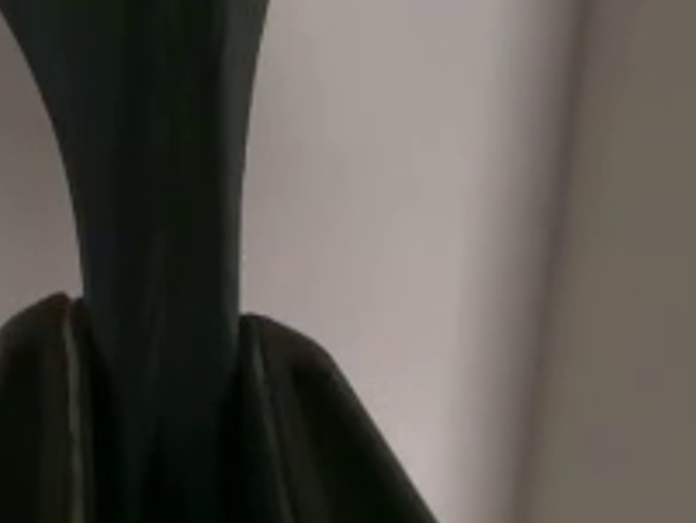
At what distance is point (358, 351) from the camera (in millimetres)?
393

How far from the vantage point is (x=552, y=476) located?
0.373m

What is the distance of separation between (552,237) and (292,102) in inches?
3.89

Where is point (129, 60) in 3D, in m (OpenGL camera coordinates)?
(-0.023, 0.021, -0.121)

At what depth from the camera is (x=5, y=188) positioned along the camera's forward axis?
37.7 centimetres

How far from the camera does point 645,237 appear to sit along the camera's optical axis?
0.346 m

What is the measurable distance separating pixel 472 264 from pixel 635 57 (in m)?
0.083

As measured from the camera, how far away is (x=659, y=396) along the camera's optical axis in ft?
1.045

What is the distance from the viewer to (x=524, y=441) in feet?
1.294

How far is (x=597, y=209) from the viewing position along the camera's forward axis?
1.249 feet

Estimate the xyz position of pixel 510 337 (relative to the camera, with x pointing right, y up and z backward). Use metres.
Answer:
(0.052, -0.027, -0.407)

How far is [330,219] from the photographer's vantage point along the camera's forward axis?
402 mm

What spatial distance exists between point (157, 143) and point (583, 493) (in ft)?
0.855

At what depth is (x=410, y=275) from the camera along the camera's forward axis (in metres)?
0.405

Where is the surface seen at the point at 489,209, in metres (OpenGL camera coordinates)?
(0.045, 0.017, -0.418)
